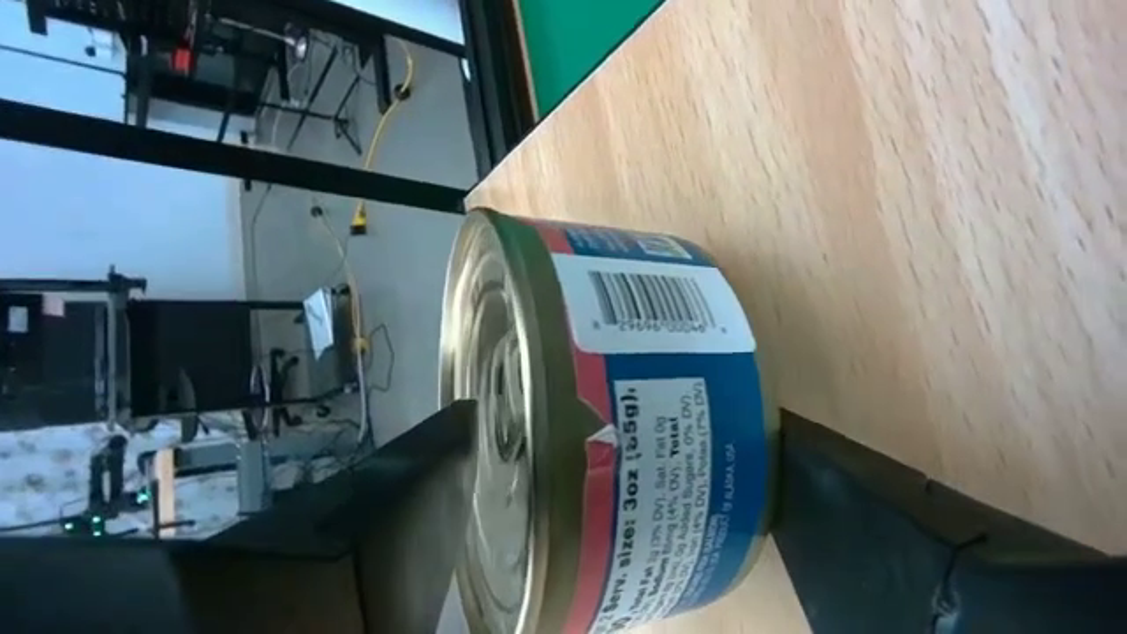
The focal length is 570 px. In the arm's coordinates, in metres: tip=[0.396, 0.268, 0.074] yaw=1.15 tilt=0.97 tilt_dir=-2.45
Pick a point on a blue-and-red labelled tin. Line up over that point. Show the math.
Blue-and-red labelled tin: pixel (608, 442)
Where the gripper would land: (621, 422)
Error right in the picture ≈ 0.018 m (measured parallel to the ground, though from here the point appears left of the landing spot)
Error up in the picture ≈ 0.001 m
Picture right, in the arm's axes = (cos(yaw), sin(yaw)) = (cos(1.15), sin(1.15)) = (0.408, 0.913)
Picture up, in the arm's axes = (-sin(yaw), cos(yaw)) = (-0.913, 0.408)
Move = error right × picture right + error up × picture up = 0.018 × (0.408, 0.913) + 0.001 × (-0.913, 0.408) = (0.006, 0.017) m
New position = tip + move = (0.396, 0.268) + (0.006, 0.017) = (0.402, 0.285) m
Length of the move = √(0.006² + 0.017²) = 0.018 m
Lined up before the move (within 0.02 m)? 0.018 < 0.02, so yes
